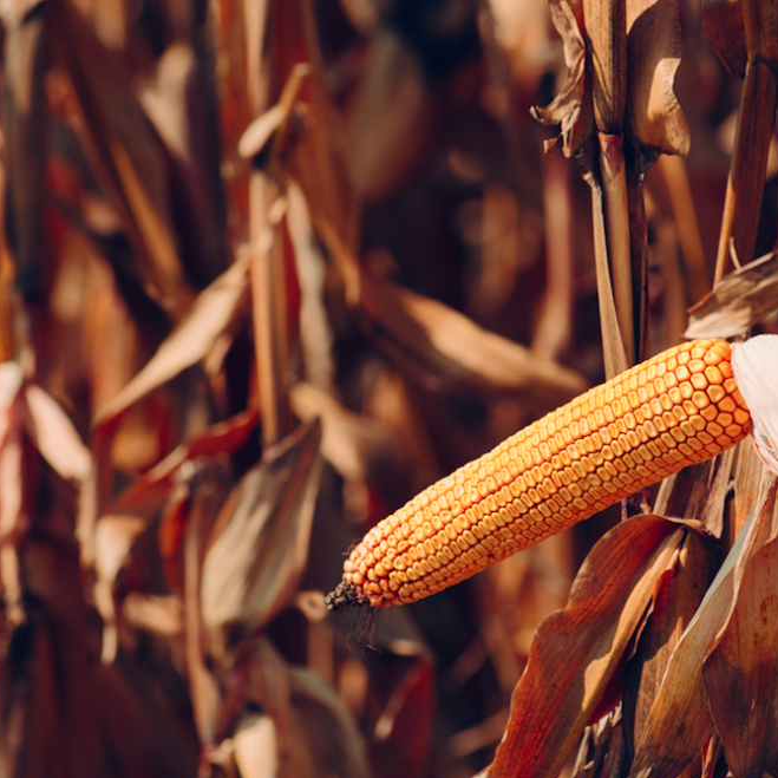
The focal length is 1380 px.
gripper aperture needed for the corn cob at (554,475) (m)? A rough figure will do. 0.04 m.
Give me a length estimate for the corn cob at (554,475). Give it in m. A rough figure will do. 0.18 m.
